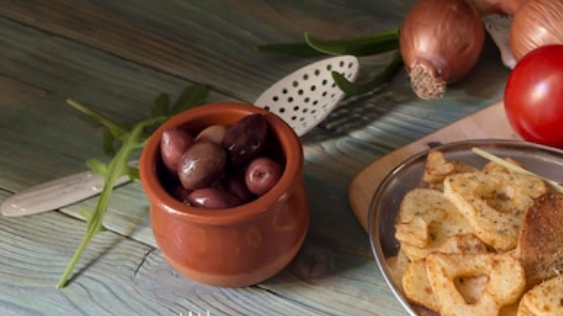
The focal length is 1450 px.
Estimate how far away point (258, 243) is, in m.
0.814
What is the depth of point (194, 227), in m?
0.794
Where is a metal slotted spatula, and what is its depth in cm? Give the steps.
Pixel: (280, 99)
Endpoints: (3, 213), (358, 70)
Apparent size = sqrt((358 - 3)**2 + (213 - 70)**2) = 383 px
Actual size ~ 24.5 cm
Distance = focal length * actual size / apparent size = 1450 * 24.5 / 383 = 92.8 cm
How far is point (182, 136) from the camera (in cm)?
80.2
